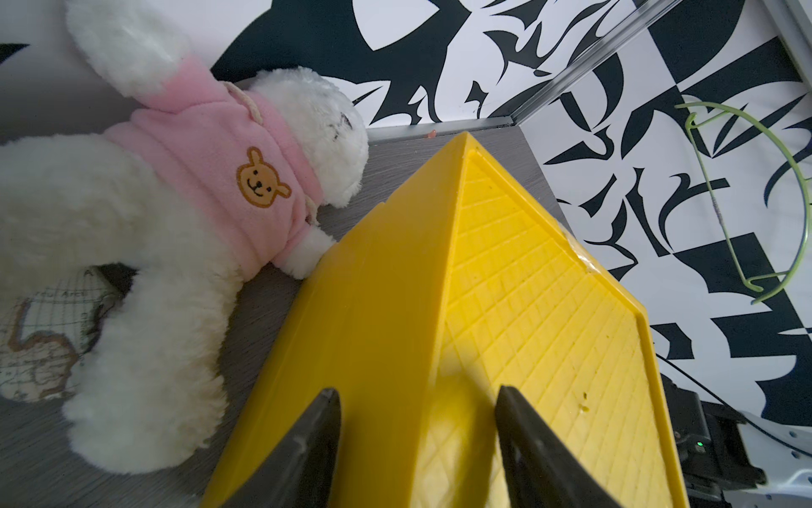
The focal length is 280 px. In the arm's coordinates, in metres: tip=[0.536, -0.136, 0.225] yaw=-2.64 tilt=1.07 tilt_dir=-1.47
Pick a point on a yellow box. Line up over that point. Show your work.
Yellow box: pixel (455, 300)
Where the gripper would land: (413, 404)
Error right in the image ~ 0.009 m
Error up in the image ~ 0.031 m
Image right, in the arm's axes = (cos(yaw), sin(yaw)) = (cos(-2.64), sin(-2.64)) = (-0.877, -0.481)
Image up, in the arm's axes = (-sin(yaw), cos(yaw)) = (0.481, -0.877)
Move = error right * image right + error up * image up = 0.009 * (-0.877, -0.481) + 0.031 * (0.481, -0.877) = (0.007, -0.032) m
Target = tip + move = (0.536, -0.136) + (0.007, -0.032) = (0.543, -0.168) m
Length of the move = sqrt(0.007**2 + (-0.032)**2) = 0.033 m
Already lined up (within 0.02 m)? 0.033 >= 0.02, so no
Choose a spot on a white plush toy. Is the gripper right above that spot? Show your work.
White plush toy: pixel (190, 194)
Where the gripper would land: (413, 404)
Error right in the image ~ -0.091 m
Error up in the image ~ 0.106 m
Image right, in the arm's axes = (cos(yaw), sin(yaw)) = (cos(-2.64), sin(-2.64)) = (-0.877, -0.481)
Image up, in the arm's axes = (-sin(yaw), cos(yaw)) = (0.481, -0.877)
Move = error right * image right + error up * image up = -0.091 * (-0.877, -0.481) + 0.106 * (0.481, -0.877) = (0.131, -0.049) m
Target = tip + move = (0.536, -0.136) + (0.131, -0.049) = (0.667, -0.185) m
Length of the move = sqrt(0.131**2 + (-0.049)**2) = 0.140 m
Lined up (within 0.02 m)? 0.140 >= 0.02, so no
